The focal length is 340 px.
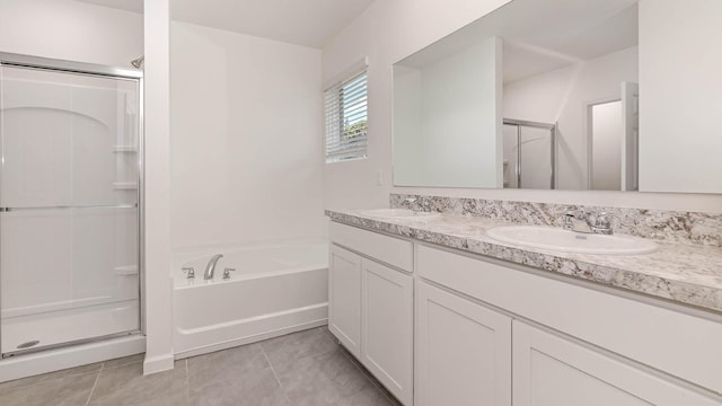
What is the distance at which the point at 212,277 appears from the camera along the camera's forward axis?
7.70 feet

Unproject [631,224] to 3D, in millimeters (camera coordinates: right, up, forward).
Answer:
(902, -73, 1142)

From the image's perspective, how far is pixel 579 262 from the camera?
77 centimetres

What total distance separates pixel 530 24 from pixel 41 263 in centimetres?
335

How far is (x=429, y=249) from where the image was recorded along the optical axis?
1287mm

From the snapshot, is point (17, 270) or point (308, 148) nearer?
point (17, 270)

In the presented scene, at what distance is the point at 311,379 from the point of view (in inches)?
72.7

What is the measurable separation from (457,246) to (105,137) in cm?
268

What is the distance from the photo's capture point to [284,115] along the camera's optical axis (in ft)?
10.8

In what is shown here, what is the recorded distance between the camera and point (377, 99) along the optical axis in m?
2.51

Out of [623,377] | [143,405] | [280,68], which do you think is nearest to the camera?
[623,377]

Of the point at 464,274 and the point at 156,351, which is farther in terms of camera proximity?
the point at 156,351

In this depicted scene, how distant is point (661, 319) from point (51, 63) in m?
2.98

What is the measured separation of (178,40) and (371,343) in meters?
2.82

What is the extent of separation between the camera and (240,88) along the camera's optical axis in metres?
3.09

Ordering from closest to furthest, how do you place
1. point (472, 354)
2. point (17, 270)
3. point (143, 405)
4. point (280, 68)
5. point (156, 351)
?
point (472, 354)
point (143, 405)
point (156, 351)
point (17, 270)
point (280, 68)

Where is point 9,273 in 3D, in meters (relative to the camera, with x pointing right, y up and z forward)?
(-2.36, -0.47, 2.30)

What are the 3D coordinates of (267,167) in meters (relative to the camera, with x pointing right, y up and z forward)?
(-0.88, 0.34, 3.24)

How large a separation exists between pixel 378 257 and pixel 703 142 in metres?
1.17

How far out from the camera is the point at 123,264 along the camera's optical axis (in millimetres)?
2588

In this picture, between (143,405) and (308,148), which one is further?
(308,148)

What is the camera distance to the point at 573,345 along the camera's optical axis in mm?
811

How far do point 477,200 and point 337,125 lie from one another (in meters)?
1.79
